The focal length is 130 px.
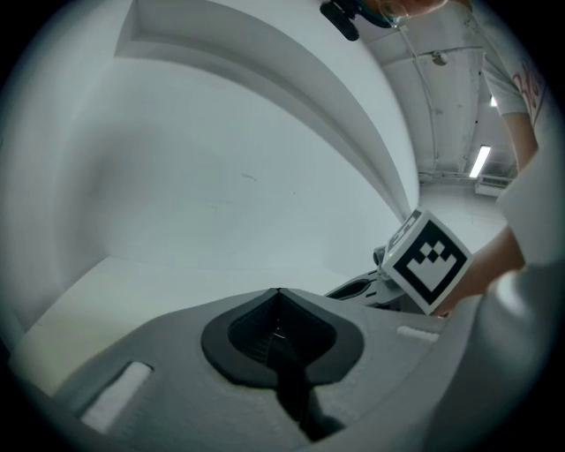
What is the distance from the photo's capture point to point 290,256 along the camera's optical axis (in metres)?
0.496

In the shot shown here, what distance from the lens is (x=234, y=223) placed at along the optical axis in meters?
0.360

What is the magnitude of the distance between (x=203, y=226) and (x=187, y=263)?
10.9 cm

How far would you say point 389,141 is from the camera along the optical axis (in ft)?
2.009

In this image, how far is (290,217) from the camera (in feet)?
1.531

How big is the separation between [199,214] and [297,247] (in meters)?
0.355

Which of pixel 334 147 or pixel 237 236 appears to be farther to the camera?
pixel 334 147

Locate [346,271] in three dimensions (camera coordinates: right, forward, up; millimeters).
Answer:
(416, 788, -307)

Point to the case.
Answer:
(296, 389)

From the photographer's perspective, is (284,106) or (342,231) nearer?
(284,106)

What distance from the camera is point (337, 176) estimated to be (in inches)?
23.24

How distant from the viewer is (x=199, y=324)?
49 millimetres

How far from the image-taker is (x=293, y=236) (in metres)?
0.489

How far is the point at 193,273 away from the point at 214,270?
59 mm

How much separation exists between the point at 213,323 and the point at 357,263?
104.1 cm

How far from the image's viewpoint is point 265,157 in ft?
1.248

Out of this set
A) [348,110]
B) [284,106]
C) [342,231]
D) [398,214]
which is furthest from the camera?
[398,214]

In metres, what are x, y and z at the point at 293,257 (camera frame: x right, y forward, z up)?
(0.044, 0.504, -0.128)
